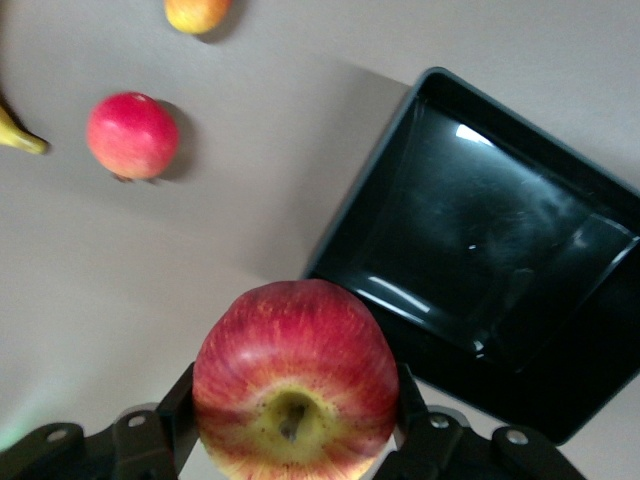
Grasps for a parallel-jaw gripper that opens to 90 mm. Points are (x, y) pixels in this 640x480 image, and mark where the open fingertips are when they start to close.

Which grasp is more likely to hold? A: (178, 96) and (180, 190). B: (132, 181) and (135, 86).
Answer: B

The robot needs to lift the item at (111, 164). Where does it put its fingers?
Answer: [[122, 87], [151, 183]]

